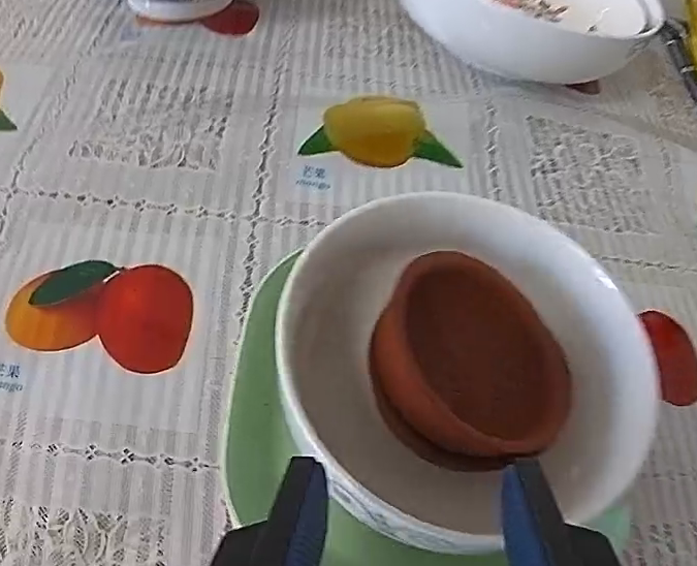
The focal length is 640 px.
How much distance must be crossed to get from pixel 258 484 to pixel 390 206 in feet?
0.325

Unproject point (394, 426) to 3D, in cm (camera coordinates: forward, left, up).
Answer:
(18.4, -1.3, -4.2)

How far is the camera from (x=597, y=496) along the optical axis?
170 millimetres

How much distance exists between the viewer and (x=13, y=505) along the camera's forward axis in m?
0.202

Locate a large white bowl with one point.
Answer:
(516, 9)

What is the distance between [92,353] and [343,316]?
0.381 ft

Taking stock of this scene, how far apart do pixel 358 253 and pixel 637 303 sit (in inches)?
6.99

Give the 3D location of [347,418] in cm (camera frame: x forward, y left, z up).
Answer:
(17.9, 0.1, -3.9)

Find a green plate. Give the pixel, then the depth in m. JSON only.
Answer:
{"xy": [259, 412], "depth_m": 0.199}

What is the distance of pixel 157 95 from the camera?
0.337 metres

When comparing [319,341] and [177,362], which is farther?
[177,362]

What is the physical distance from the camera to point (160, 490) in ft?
0.712

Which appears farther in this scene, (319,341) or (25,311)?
(25,311)

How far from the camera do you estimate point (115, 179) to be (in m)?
0.297

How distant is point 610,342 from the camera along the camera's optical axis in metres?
0.206

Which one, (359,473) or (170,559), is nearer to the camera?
(359,473)

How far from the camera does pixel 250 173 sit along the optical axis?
0.311 meters

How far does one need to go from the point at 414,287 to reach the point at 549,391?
0.059 m

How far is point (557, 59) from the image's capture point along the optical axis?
349 millimetres
